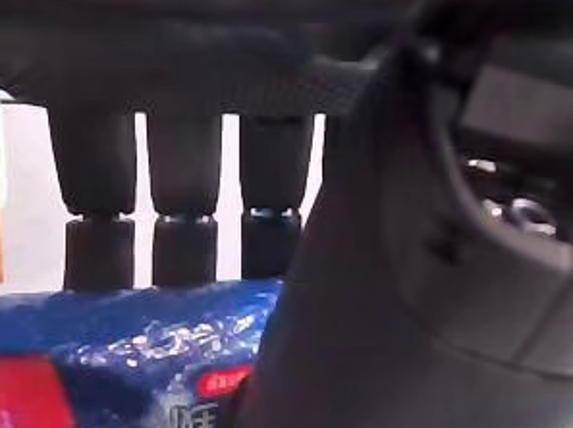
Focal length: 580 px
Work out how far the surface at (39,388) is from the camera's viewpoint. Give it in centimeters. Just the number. 8.7
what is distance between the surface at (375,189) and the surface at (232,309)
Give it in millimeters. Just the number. 58
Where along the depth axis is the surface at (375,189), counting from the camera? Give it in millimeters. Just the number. 55
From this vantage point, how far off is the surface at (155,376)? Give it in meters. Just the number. 0.095
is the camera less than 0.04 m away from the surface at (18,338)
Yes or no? No.
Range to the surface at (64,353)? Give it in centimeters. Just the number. 9.1
